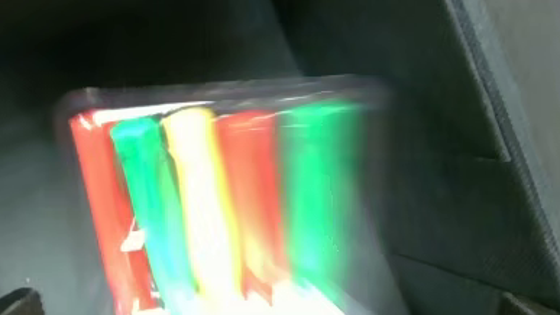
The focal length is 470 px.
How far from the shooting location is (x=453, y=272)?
0.467 ft

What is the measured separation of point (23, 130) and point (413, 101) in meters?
0.111

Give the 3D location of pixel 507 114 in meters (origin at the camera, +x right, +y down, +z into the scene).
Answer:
(0.048, -0.009, 0.099)

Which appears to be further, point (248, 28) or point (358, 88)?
point (248, 28)

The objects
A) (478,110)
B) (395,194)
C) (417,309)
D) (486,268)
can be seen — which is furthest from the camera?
(417,309)

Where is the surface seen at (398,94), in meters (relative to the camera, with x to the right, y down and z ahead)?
(0.031, -0.016, 0.122)

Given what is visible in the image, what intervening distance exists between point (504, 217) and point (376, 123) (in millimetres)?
43

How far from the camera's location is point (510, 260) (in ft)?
0.385

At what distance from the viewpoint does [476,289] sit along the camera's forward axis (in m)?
0.137

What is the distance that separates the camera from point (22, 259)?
139 millimetres

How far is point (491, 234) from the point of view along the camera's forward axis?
11.9 centimetres

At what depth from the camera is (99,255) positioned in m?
0.147

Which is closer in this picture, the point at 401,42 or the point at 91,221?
the point at 401,42

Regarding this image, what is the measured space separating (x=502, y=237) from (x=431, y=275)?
0.142 ft

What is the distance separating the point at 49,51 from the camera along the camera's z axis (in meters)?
0.137

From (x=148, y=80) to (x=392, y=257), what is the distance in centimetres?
10.6

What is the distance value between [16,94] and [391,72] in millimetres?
107

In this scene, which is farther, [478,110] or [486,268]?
[486,268]

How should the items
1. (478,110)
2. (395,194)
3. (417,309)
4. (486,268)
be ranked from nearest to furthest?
(478,110) → (486,268) → (395,194) → (417,309)

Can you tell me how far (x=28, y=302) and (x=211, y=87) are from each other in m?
0.088

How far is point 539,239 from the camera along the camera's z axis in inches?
4.17

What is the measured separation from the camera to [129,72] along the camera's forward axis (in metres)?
0.146

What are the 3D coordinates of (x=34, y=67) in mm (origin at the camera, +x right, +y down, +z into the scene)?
(-73, -27, 136)
